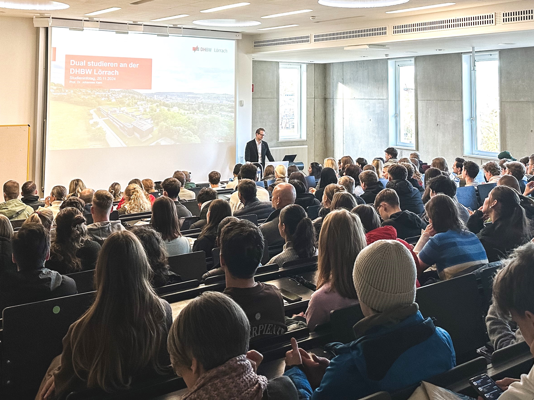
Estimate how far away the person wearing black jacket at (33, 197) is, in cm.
678.1
